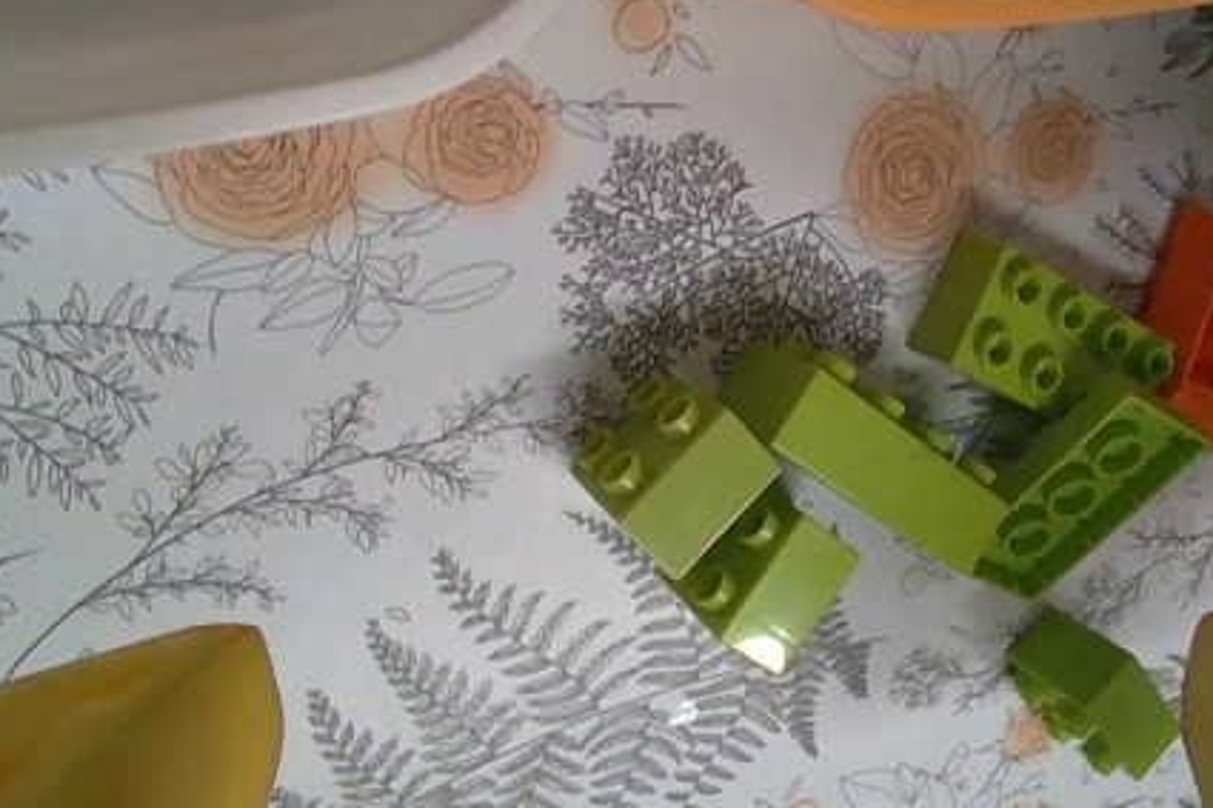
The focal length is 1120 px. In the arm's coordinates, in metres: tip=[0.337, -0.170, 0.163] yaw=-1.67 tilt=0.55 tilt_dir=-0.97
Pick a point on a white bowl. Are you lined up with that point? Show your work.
White bowl: at (215, 4)
Spot straight below the gripper: (419, 364)
Gap right in the picture ≈ -0.034 m
Gap up in the picture ≈ 0.071 m
Picture right, in the arm's axes = (cos(yaw), sin(yaw)) = (cos(-1.67), sin(-1.67)) = (-0.099, -0.995)
Picture up, in the arm's axes = (-sin(yaw), cos(yaw)) = (0.995, -0.099)
Move = gap right × picture right + gap up × picture up = -0.034 × (-0.099, -0.995) + 0.071 × (0.995, -0.099) = (0.074, 0.027) m
Target = tip + move = (0.337, -0.170) + (0.074, 0.027) = (0.411, -0.143) m
Distance to move = √(0.074² + 0.027²) = 0.079 m
Lined up (within 0.02 m)? 0.079 ≥ 0.02, so no
